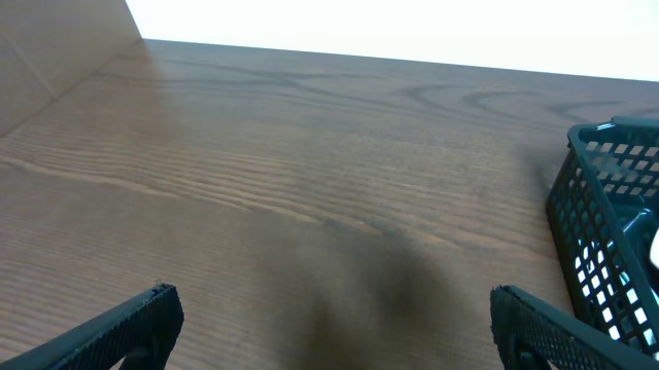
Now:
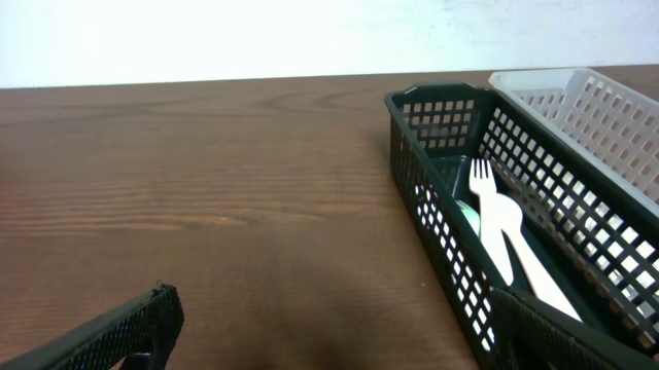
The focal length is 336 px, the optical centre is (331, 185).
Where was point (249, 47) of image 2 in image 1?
[403, 26]
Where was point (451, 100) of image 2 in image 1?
[656, 146]
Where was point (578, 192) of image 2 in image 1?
out of view
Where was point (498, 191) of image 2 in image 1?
out of view
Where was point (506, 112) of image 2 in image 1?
out of view
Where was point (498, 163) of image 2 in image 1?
out of view
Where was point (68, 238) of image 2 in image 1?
[225, 209]
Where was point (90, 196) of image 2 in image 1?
[242, 169]
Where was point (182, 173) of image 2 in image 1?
[323, 161]
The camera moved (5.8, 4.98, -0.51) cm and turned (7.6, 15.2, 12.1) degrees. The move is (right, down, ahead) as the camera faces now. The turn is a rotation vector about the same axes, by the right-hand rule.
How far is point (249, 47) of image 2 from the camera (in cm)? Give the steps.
Match in image 1: (403, 26)
Lens distortion: small
With the camera's turn undone = (403, 26) rotated by (-7.6, -15.2, -12.1) degrees = (284, 77)
Shift in x = 284 − 249 = 35 px
Pixels from centre = 284 − 331 = -47 px
Depth = (focal length × move right − pixels from centre × move ahead) ÷ shift = (336 × 5.8 − (-47) × (-0.51)) ÷ 35 = (1948.8 − 23.97) ÷ 35 = 1924.83 ÷ 35 = 55.0 cm
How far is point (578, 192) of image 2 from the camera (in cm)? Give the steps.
Match in image 1: out of view, so can't triangulate
Estimated depth ≈ 26.2 cm
